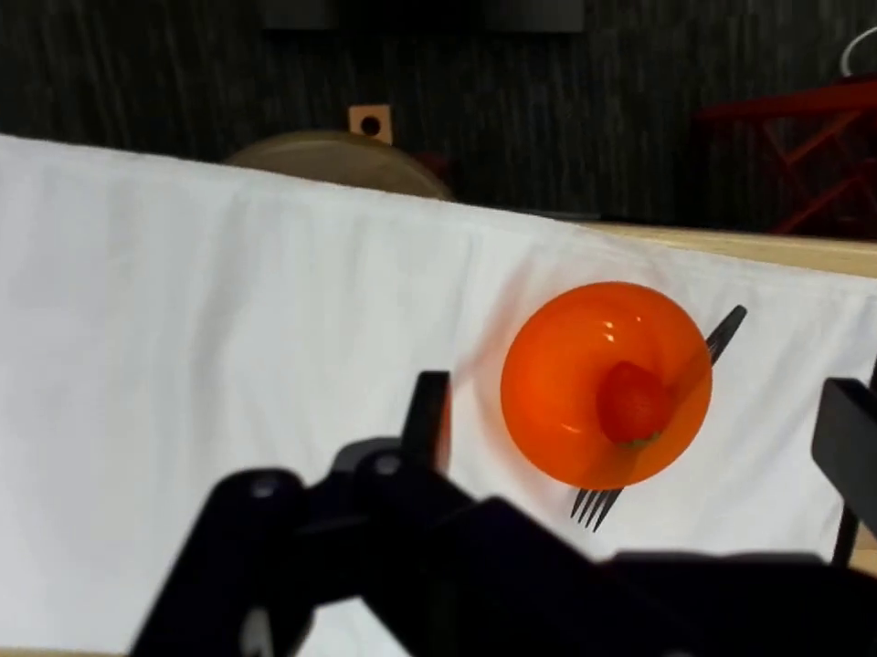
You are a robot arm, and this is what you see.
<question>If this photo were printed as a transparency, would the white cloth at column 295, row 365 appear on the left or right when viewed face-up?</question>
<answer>left</answer>
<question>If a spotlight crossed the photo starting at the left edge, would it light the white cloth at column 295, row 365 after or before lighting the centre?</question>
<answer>before</answer>
